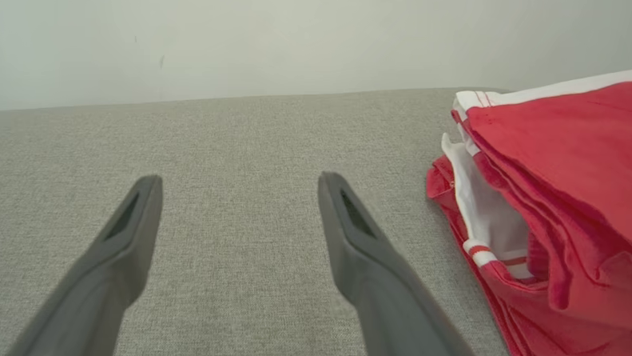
Question: How far back from the lens is the garment @ (614, 233)?
A: 12.3 inches
B: 6.9 inches
Answer: B

Question: For this image, determine the depth of the spot at pixel (145, 190).
A: 3.8 inches
B: 7.0 inches
Answer: A

Question: Which is the far one, the spot at pixel (514, 290) or the spot at pixel (255, 283)?
A: the spot at pixel (255, 283)
B: the spot at pixel (514, 290)
Answer: A

Question: What's the camera depth reading for the spot at pixel (431, 136)?
A: 8.8 inches
B: 14.7 inches
Answer: B

Question: Give me the direct distance from the garment @ (614, 233) to the spot at pixel (514, 290).
A: 3.7 inches
B: 1.8 inches
Answer: B

